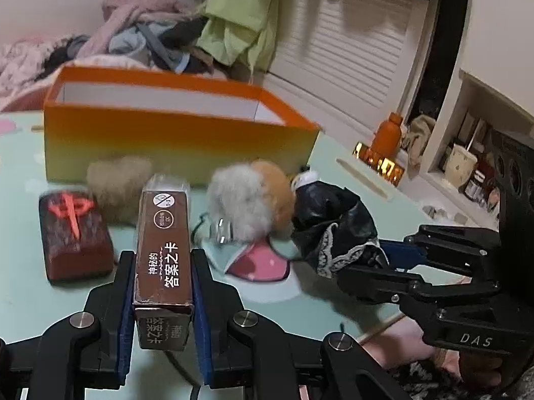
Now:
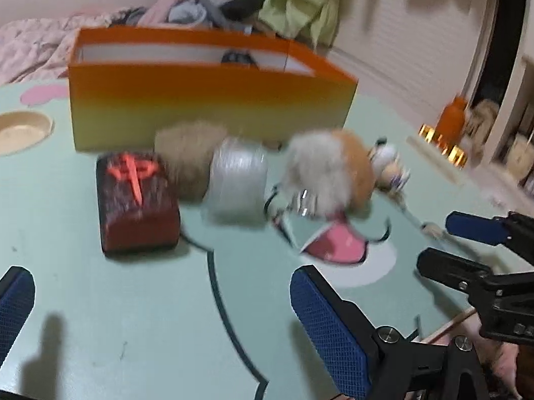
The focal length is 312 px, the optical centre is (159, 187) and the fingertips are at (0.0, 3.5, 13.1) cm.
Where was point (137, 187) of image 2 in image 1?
[74, 223]
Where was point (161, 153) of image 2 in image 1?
[91, 183]
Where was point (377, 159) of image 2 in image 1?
[298, 186]
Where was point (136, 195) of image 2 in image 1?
[74, 230]
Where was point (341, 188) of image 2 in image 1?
[261, 215]
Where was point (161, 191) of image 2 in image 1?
[95, 226]
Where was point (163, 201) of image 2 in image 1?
[98, 234]
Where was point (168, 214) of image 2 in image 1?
[102, 246]
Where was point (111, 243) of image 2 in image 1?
[54, 272]
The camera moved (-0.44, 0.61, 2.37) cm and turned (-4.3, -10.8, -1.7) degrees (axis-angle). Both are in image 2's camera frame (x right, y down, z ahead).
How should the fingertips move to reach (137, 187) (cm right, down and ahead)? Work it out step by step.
In image 1: (74, 223)
Lens distortion: small
Corrected for the turn = (74, 223) rotated by (4.3, 10.8, 1.7) degrees = (134, 197)
Disparity in y = 197 - 187 = 10 px
Pixels from centre = 197 - 187 = 10 px
Depth = (focal length × move down - pixels from centre × move ahead) / disparity = (312 × 0.61 - 10 × 2.37) / 10 = (190.32 - 23.7) / 10 = 166.62 / 10 = 16.7 cm
Right of the camera = (x - centre x) × depth / focal length = (137 - 159) × 16.7 / 312 = -1.2 cm
Down from the camera = (y - centre y) × depth / focal length = (187 - 187) × 16.7 / 312 = 0.0 cm
From the fingertips = (right, down, depth) - fingertips = (-1.2, 0.0, 16.7) - (0.0, 3.5, 13.1) = (-1.2, -3.5, 3.6) cm
If I closed now, would that point be between the fingertips? no
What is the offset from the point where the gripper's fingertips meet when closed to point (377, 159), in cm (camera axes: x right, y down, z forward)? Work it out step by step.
In image 1: (298, 186)
Lens distortion: too large to triangulate
Depth by eye ≈ 19.9 cm
Right of the camera ≈ 17.0 cm
Down from the camera ≈ -2.1 cm
From the fingertips = (right, down, depth) - fingertips = (17.0, -2.1, 19.9) - (0.0, 3.5, 13.1) = (17.0, -5.6, 6.8) cm
If I closed now, would that point be between the fingertips? no
